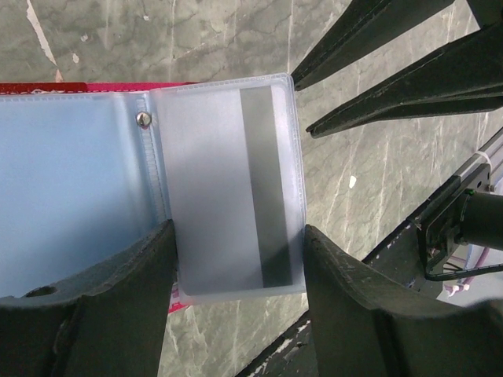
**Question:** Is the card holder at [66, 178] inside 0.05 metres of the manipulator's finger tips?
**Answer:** No

